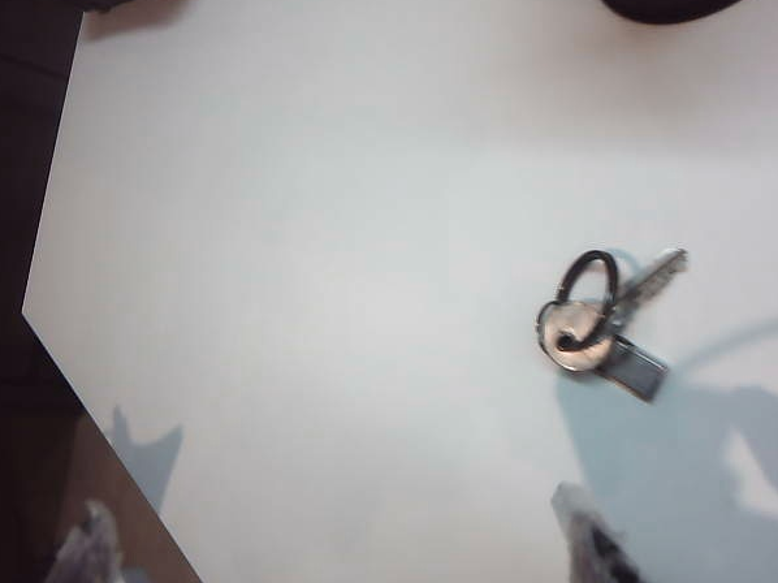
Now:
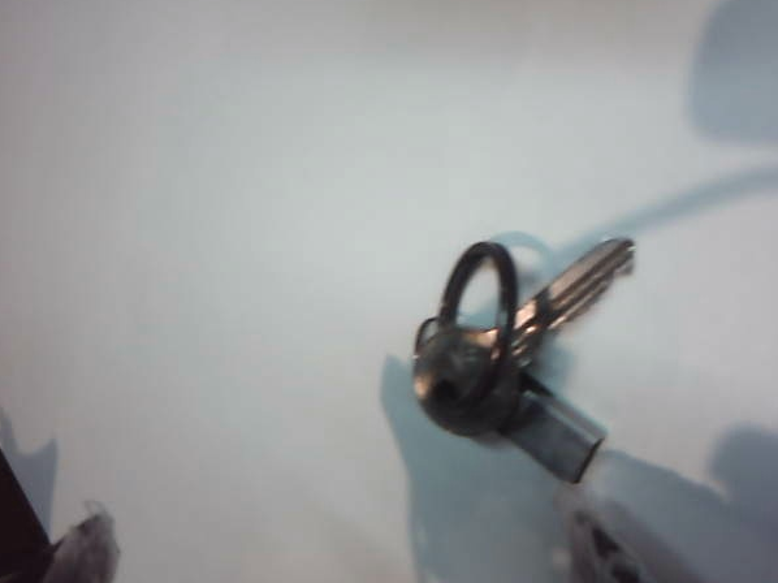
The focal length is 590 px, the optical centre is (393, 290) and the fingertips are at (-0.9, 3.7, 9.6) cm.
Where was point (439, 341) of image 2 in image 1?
[560, 309]
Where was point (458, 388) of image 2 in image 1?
[576, 335]
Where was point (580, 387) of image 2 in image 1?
[652, 340]
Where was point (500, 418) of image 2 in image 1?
[602, 359]
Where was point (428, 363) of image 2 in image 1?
[551, 326]
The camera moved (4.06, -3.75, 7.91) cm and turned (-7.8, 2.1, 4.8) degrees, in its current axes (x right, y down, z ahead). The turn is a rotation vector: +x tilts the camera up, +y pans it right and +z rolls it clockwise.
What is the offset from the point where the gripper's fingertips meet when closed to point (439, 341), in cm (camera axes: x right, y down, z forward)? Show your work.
Match in image 1: (560, 309)
Lens distortion: small
With the camera's turn undone = (560, 309) rotated by (7.8, -2.1, -4.8) degrees = (535, 216)
Disparity in y = 216 - 341 = -125 px
Pixels from centre = 216 - 290 = -74 px
Depth = (focal length * move down - pixels from centre * move ahead) / disparity = (590 * (-3.75) - (-74) * 7.91) / (-125) = (-2212.5 - (-585.34)) / (-125) = -1627.16 / (-125) = 13.0 cm
Right of the camera = (x - centre x) * depth / focal length = (439 - 393) * 13.0 / 590 = 1.0 cm
Down from the camera = (y - centre y) * depth / focal length = (341 - 290) * 13.0 / 590 = 1.1 cm
Offset = (right, down, depth) - fingertips = (1.0, 1.1, 13.0) - (-0.9, 3.7, 9.6) = (1.9, -2.6, 3.4) cm
Between the fingers? no
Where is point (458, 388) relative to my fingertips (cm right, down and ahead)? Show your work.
Match in image 1: (576, 335)
Lens distortion: small
With the camera's turn undone = (576, 335) rotated by (7.8, -2.1, -4.8) degrees = (552, 240)
Disparity in y = 240 - 388 = -148 px
Pixels from centre = 240 - 290 = -50 px
Depth = (focal length * move down - pixels from centre * move ahead) / disparity = (590 * (-3.75) - (-50) * 7.91) / (-148) = (-2212.5 - (-395.5)) / (-148) = -1817 / (-148) = 12.3 cm
Right of the camera = (x - centre x) * depth / focal length = (458 - 393) * 12.3 / 590 = 1.4 cm
Down from the camera = (y - centre y) * depth / focal length = (388 - 290) * 12.3 / 590 = 2.0 cm
Offset = (right, down, depth) - fingertips = (1.4, 2.0, 12.3) - (-0.9, 3.7, 9.6) = (2.3, -1.7, 2.7) cm
Between the fingers? no
